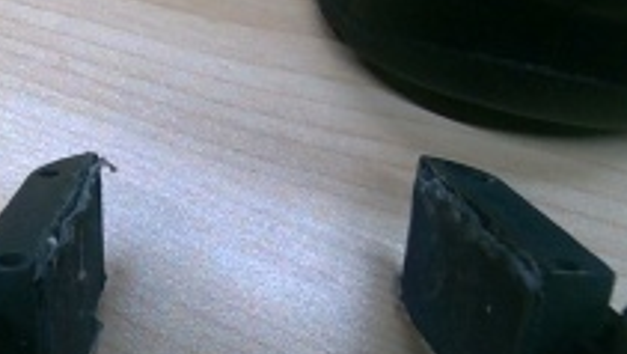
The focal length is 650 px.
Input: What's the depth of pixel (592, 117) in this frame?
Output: It's roughly 5.1 inches from the lens.
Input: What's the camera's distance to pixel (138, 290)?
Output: I'd say 4.2 inches.
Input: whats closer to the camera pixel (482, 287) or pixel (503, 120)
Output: Pixel (482, 287) is the nearer one.
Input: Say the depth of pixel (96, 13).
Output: Close to 5.3 inches.
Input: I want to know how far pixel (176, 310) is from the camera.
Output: 4.1 inches.
